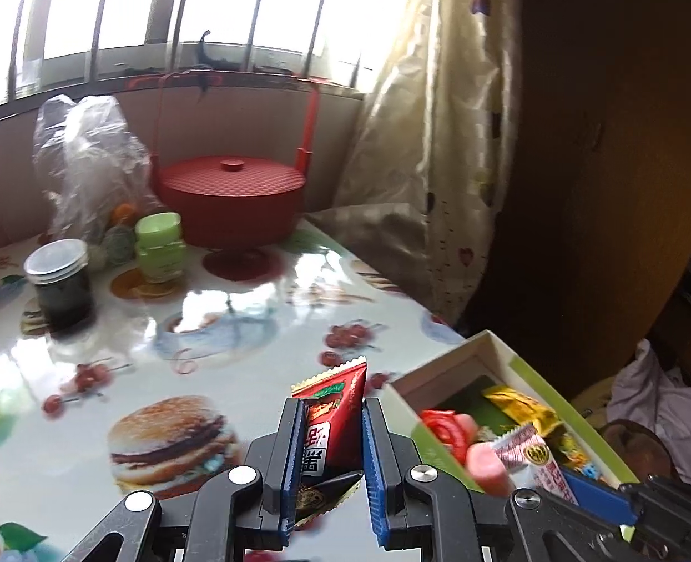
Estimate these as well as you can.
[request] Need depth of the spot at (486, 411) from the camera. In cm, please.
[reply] 27.5
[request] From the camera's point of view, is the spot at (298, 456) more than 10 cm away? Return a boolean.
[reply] false
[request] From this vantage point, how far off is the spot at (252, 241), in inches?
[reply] 17.0
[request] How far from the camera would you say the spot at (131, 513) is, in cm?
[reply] 5.2
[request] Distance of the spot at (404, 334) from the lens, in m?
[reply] 0.346
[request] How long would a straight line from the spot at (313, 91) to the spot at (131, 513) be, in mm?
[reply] 532
